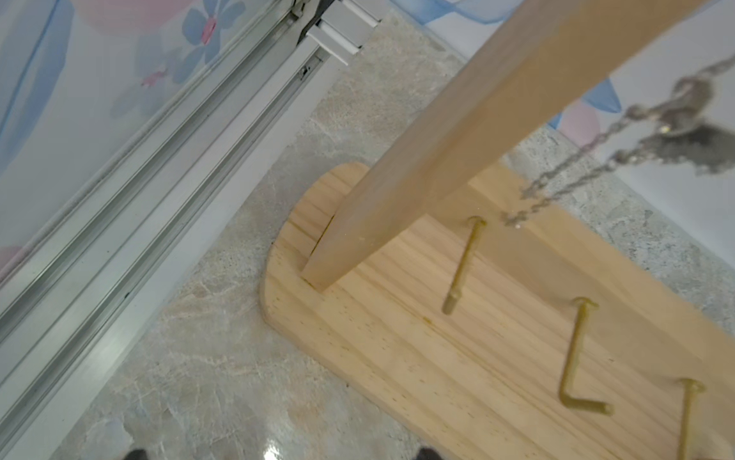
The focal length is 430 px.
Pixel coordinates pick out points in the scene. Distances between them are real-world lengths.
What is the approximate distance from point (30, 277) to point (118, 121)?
8.4 cm

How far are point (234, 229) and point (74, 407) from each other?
0.10 m

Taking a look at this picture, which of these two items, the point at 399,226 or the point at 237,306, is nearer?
the point at 399,226

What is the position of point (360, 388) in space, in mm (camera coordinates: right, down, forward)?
(-5, 65, 193)

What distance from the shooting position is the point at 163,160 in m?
0.22

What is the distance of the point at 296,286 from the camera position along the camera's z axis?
19.0 centimetres

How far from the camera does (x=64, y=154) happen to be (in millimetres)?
174

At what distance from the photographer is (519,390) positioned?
22.3 cm

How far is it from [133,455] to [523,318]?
0.20 m

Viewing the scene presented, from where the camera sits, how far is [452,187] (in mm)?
119

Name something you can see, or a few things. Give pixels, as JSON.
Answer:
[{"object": "necklace", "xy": [690, 144]}]

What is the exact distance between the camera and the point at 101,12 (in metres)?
0.14

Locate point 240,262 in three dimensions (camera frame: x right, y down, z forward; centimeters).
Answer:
(-6.1, 1.5, 19.5)

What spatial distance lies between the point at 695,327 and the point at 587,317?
0.03 metres

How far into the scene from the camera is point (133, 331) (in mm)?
168

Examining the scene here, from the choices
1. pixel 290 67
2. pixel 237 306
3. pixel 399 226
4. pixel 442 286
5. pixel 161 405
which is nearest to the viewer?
pixel 399 226

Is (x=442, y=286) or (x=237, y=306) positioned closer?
(x=237, y=306)

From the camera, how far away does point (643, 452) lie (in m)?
0.24
